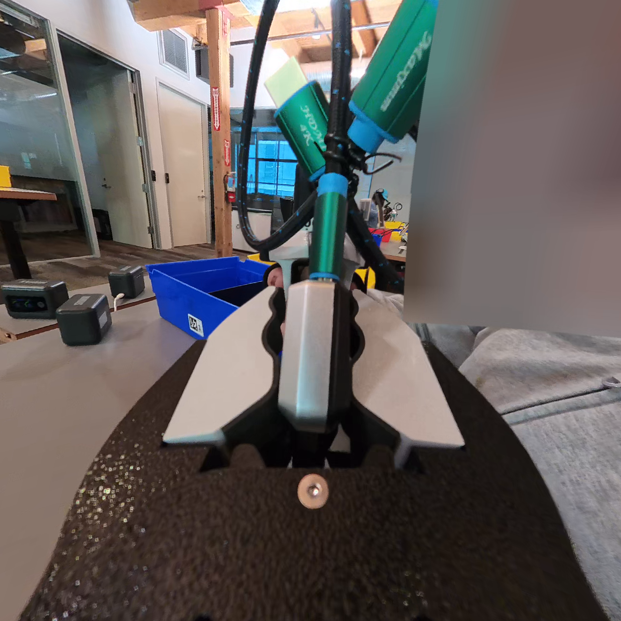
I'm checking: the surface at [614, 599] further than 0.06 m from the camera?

Yes.

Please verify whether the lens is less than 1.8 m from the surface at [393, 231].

No.

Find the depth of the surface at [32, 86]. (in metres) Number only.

2.73

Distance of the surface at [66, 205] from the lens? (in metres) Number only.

3.25

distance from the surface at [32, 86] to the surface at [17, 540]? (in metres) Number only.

4.50

